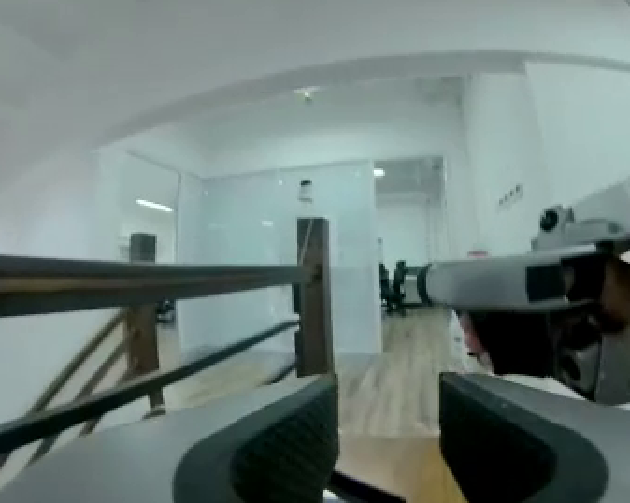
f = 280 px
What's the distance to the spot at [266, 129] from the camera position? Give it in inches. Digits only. 166.6
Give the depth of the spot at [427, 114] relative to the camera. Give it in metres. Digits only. 3.485
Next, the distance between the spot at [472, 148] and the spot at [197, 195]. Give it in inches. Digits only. 163.5
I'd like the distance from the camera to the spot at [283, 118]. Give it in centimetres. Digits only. 413.9
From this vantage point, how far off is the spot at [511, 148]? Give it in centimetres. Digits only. 176.3
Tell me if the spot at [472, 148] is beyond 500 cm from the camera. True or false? False
